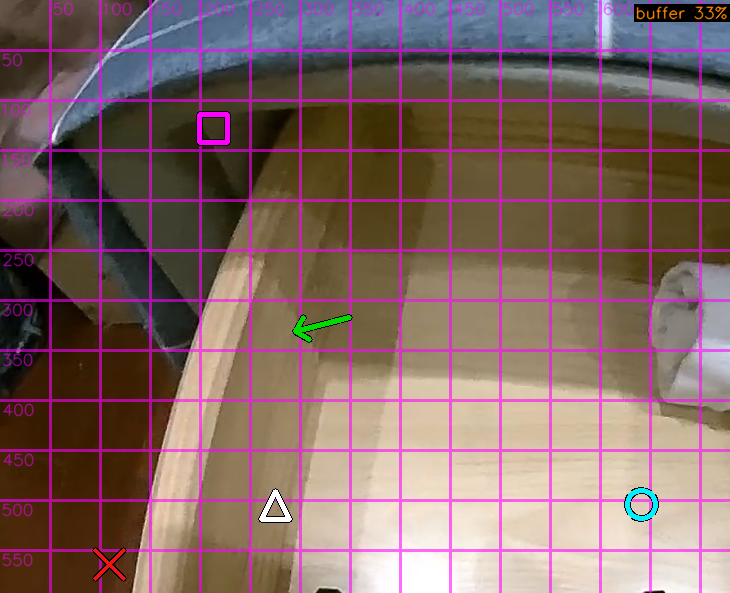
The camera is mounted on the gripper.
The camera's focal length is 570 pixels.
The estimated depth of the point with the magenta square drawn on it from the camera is 18.3 cm.
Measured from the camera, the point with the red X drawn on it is 53.6 cm away.
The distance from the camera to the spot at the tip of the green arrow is 20.2 cm.
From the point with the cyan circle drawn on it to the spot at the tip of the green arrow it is 14.0 cm.
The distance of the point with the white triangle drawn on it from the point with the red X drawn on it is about 48.8 cm.
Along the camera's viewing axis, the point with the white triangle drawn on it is 18.1 cm out.
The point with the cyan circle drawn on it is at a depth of 17.6 cm.
